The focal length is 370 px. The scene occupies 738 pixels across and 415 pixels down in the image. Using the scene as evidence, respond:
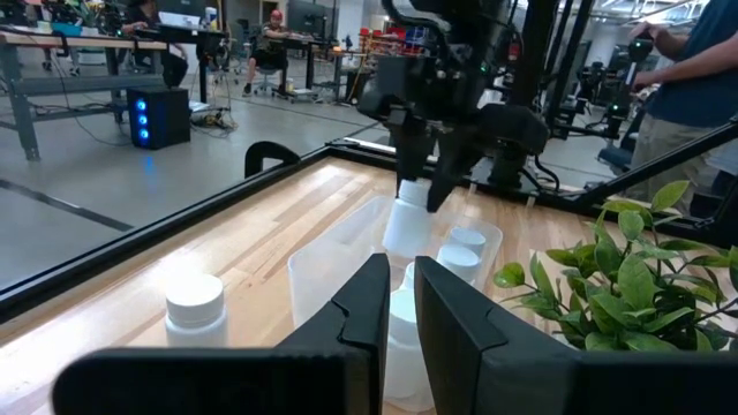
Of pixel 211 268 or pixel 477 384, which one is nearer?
pixel 477 384

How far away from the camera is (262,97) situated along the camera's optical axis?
517.7 cm

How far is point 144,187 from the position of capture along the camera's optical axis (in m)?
2.570

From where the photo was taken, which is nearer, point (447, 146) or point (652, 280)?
point (652, 280)

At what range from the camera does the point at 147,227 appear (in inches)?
16.41

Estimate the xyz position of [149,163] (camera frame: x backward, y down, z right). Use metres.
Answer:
(-2.990, -0.386, -1.791)

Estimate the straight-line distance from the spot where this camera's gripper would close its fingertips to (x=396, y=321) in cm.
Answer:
14.4

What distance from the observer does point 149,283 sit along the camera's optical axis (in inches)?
13.98

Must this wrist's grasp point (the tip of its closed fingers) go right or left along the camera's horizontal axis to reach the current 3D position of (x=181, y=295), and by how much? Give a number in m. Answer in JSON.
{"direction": "left", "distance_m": 0.134}

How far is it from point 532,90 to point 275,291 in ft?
1.694

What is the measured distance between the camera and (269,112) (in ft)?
14.755

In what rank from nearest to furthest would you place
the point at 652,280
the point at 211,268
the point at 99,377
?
1. the point at 99,377
2. the point at 652,280
3. the point at 211,268

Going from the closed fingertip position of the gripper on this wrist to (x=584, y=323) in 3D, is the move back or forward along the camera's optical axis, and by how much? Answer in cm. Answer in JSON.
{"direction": "forward", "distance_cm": 11.0}

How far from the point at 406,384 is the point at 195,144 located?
147.23 inches

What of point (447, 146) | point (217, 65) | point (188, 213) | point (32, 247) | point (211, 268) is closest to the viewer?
point (447, 146)

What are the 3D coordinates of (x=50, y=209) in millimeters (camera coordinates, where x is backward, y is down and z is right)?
(-2159, -10, -1879)

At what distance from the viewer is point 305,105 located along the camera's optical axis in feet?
16.179

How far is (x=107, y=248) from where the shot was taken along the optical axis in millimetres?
371

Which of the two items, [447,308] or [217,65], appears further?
[217,65]

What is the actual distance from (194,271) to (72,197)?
2.579 metres

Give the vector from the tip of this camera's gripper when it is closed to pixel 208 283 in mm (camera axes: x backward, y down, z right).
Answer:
(-148, 31, -123)

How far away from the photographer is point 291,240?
1.528 ft

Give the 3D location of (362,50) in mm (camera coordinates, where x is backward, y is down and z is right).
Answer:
(-4380, -1893, -104)

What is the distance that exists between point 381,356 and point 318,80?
533.3 centimetres

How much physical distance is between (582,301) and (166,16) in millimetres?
4473

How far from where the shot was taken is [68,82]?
112.14 inches

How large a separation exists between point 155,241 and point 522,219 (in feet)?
1.761
